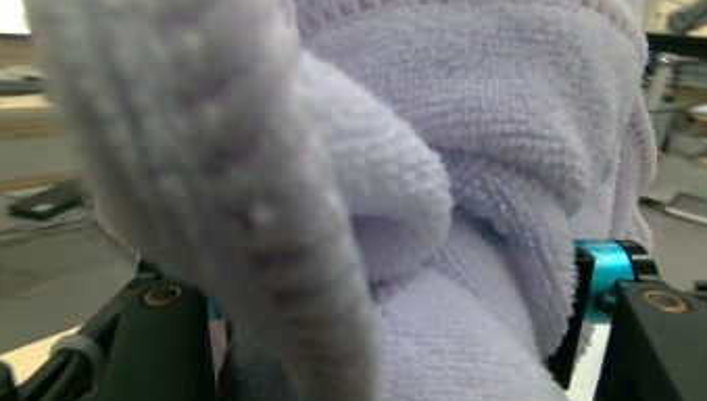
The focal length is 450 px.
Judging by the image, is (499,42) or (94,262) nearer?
(499,42)

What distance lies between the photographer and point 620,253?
0.085m

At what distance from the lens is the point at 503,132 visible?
0.215 ft

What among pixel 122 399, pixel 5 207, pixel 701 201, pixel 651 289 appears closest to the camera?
pixel 122 399

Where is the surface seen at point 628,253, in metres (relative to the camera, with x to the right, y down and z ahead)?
(0.051, 0.010, 0.085)

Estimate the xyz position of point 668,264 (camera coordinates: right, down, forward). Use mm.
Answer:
(1551, 314, 2266)

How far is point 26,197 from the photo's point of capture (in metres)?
2.087

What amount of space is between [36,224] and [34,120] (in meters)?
0.832

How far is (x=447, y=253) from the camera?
2.69 inches

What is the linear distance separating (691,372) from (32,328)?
1665 millimetres

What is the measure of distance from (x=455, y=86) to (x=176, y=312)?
5.4cm

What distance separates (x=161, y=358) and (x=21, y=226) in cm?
227.7

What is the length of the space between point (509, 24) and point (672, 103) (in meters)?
4.030

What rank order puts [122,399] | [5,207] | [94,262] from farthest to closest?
[5,207] > [94,262] > [122,399]

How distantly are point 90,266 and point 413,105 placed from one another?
190.4cm

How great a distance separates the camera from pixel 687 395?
5.5cm

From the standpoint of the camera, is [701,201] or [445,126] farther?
[701,201]

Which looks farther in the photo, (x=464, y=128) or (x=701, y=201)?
(x=701, y=201)

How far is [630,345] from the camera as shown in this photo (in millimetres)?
69

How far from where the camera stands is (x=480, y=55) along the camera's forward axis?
0.068 meters

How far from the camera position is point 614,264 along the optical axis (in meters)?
0.084

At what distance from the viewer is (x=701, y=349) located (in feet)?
0.204

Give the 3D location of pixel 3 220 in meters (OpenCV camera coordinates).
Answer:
(-1.513, 0.086, 1.895)
